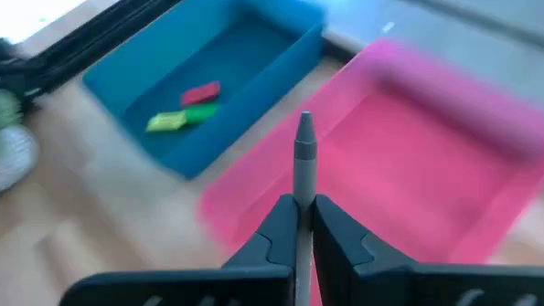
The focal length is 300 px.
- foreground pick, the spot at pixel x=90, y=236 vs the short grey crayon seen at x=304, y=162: the short grey crayon seen at x=304, y=162
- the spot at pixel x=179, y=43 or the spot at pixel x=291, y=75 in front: the spot at pixel x=291, y=75
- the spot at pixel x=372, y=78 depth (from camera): 34.6 centimeters
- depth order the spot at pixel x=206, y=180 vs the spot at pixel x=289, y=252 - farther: the spot at pixel x=206, y=180
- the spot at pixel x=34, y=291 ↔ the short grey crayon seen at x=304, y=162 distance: 36.2 centimeters
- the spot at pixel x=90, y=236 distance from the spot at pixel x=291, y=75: 29.4 centimeters
